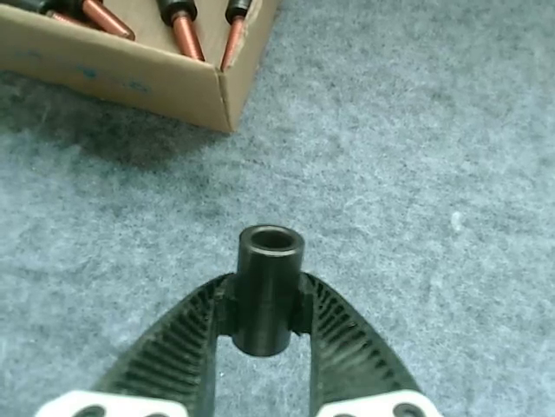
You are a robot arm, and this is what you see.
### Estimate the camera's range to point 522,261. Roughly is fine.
18 centimeters, roughly.

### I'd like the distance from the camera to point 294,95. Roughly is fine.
Roughly 19 centimeters from the viewpoint.

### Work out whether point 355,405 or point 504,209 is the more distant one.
It's point 504,209.

